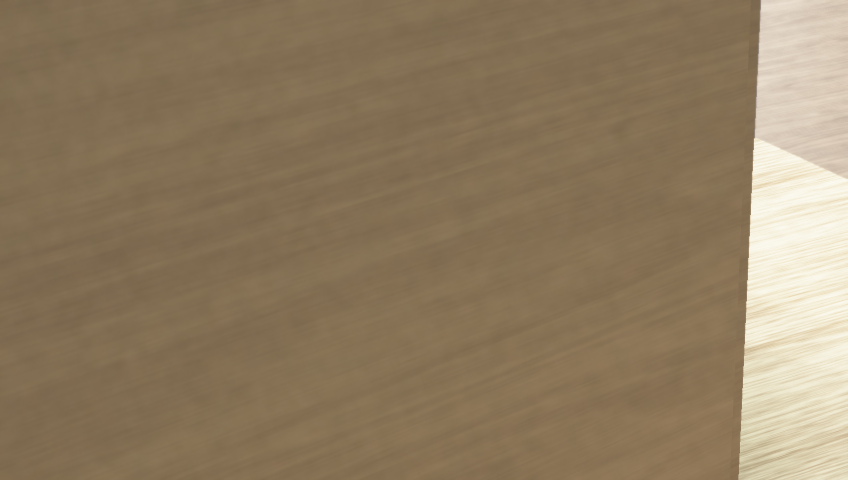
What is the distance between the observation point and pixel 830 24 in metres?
4.46

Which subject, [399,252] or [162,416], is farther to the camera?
[399,252]

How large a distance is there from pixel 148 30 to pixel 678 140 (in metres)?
0.15

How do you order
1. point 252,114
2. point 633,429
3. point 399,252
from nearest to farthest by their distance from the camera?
point 252,114
point 399,252
point 633,429

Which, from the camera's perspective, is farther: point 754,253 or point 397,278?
point 754,253

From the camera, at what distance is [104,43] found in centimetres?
30.0

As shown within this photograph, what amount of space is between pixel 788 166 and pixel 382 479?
0.52 meters

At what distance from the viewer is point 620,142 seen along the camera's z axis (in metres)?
0.39

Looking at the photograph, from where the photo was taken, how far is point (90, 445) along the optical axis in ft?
1.06

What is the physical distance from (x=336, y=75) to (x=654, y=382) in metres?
0.14

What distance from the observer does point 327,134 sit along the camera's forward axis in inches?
13.30

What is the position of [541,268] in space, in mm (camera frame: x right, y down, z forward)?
(28, 7, 389)

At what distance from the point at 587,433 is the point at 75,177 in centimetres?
16.7

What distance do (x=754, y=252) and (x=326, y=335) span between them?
0.43m

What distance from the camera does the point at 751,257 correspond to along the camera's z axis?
2.437ft

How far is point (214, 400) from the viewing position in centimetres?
34.0

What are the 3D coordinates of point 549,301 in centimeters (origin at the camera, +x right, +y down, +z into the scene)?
(3.0, 1.5, 39.4)

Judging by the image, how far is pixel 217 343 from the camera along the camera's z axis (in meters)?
0.34

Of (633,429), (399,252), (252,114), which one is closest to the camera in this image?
(252,114)

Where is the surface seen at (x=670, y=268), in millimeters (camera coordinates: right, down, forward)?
(63, 7, 418)

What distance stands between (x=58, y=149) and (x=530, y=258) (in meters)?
0.13

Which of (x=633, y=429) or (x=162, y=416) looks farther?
(x=633, y=429)

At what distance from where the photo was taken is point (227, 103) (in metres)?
0.32
